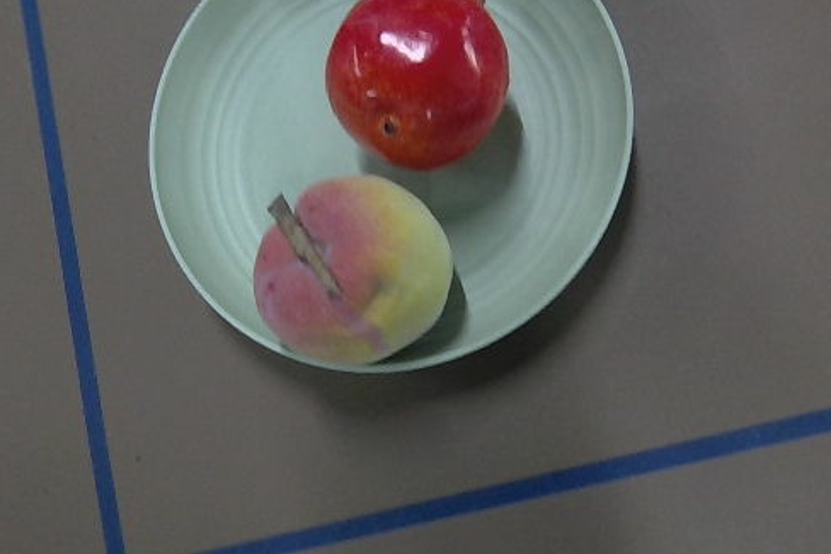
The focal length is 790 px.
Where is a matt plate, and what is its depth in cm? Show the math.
Pixel: (247, 132)
Edges: (150, 135), (630, 135)
Size in pixels = 630 - 150 = 480 px
True size ≈ 22.6 cm
Distance from the camera = focal length · true size / size in pixels = 790 · 22.6 / 480 = 37.2 cm
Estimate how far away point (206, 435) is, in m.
0.389
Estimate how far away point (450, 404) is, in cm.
37.0
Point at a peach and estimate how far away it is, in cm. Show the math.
Pixel: (349, 295)
Edges: (254, 270), (452, 270)
Size in pixels = 452 - 254 = 198 px
True size ≈ 7.9 cm
Distance from the camera = focal length · true size / size in pixels = 790 · 7.9 / 198 = 31.5 cm
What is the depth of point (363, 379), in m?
0.378
